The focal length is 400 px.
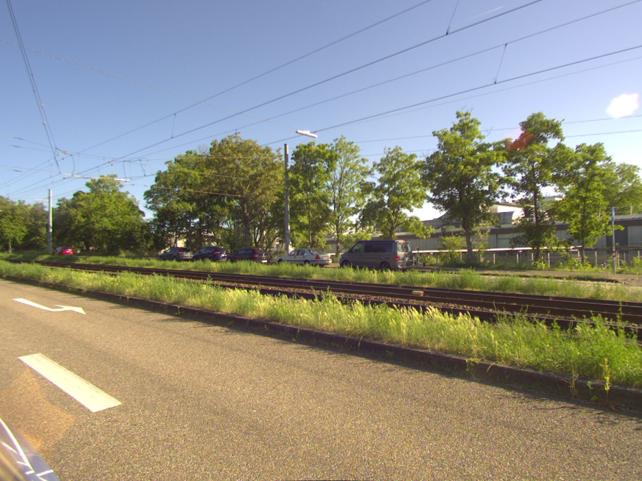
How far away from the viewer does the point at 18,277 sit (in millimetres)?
18684

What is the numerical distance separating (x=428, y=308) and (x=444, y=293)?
3.22m

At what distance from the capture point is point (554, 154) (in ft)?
89.2

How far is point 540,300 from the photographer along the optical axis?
1015 centimetres

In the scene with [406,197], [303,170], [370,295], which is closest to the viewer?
[370,295]

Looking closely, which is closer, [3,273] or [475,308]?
[475,308]

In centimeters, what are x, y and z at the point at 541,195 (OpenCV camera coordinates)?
(1477, -293, 2642)

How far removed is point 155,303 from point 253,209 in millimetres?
39853

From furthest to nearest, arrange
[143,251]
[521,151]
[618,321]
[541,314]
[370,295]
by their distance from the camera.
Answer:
1. [143,251]
2. [521,151]
3. [370,295]
4. [541,314]
5. [618,321]

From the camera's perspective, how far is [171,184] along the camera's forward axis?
46.9 m

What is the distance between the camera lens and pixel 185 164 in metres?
49.2

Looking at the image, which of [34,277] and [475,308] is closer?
[475,308]

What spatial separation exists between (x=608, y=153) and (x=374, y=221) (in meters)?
18.8

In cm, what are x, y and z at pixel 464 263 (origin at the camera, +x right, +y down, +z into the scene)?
(959, 146, 2648)

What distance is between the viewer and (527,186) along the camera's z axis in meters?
25.6

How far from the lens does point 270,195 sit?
49205 mm

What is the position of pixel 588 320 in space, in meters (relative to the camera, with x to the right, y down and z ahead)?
(5.07, 1.48, 7.49)

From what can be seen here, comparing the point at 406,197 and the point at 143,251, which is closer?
the point at 406,197

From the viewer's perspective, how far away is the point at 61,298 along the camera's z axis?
39.4ft

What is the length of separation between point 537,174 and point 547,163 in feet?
6.04

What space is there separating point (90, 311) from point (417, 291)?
353 inches

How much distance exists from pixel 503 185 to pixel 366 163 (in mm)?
16812

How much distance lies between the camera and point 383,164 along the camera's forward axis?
35121 mm
